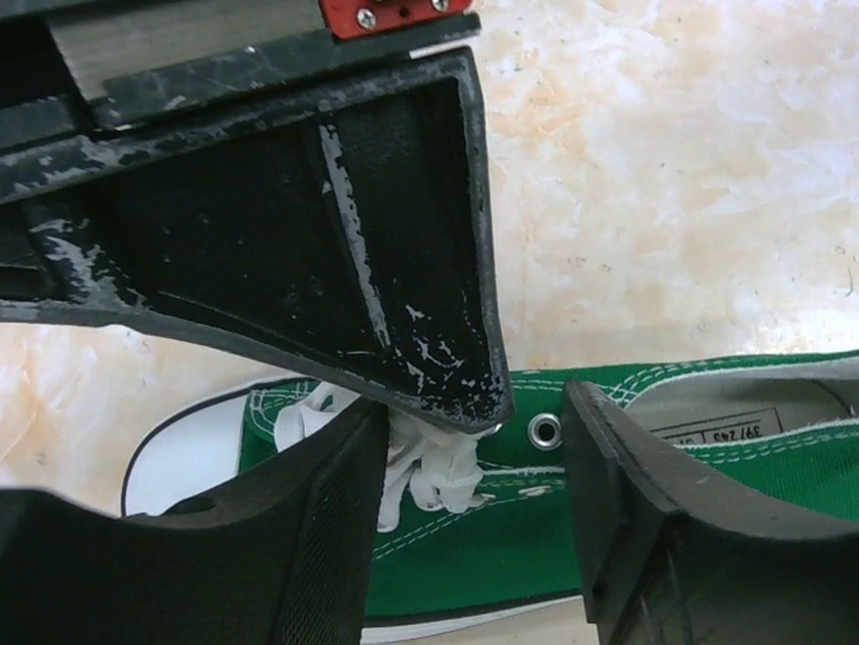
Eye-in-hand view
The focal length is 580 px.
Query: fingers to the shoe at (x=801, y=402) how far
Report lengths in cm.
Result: 10.1 centimeters
